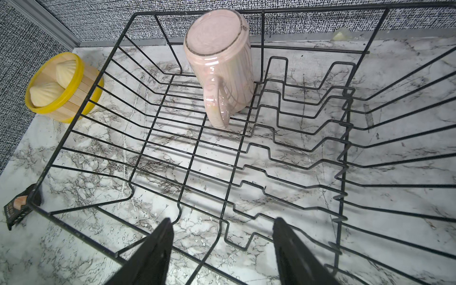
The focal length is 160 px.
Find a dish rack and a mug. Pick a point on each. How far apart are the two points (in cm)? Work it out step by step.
Dish rack: at (341, 165), depth ≈ 24.1 cm
Mug: at (216, 40), depth ≈ 18.7 cm
Offset in the image plane ≈ 23.7 cm
Depth offset = 24.1 − 18.7 = 5.4 cm
Total distance = √(offset in the image plane² + depth offset²) = √(23.7² + 5.4²) = 24.3 cm
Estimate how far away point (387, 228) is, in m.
0.206
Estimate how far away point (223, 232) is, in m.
0.253
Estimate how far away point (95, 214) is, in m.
0.321
